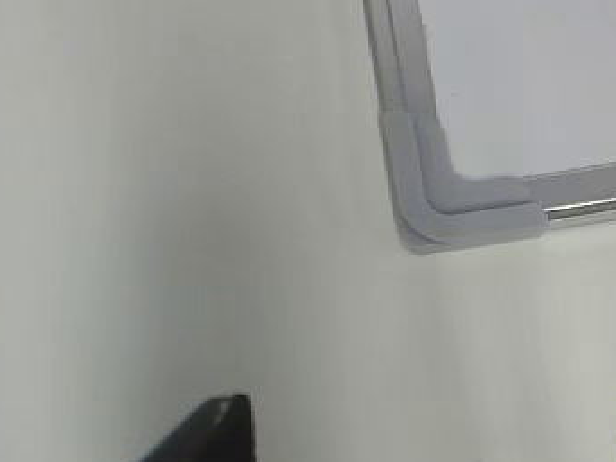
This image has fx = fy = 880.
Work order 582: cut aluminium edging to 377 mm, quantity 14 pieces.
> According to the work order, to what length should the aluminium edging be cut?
It should be cut to 377 mm.
> So how far away from us is the point located at (453, 195) in this picture (centimeters)?
About 29.2 cm.
> the depth at the surface at (356, 146) (centimeters)?
About 30.4 cm.
> How far away from the viewer does the surface at (387, 396) sit (centimeters)?
About 28.6 cm.
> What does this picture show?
It shows a plain pale surface with the rounded grey corner of a framed white panel, resembling a whiteboard, at the upper right, and a blurry dark shape at the bottom edge.
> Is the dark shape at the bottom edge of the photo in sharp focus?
No, it is blurry.
> From this vantage point, how far off is the surface at (139, 130) (centimeters)?
About 31.6 cm.
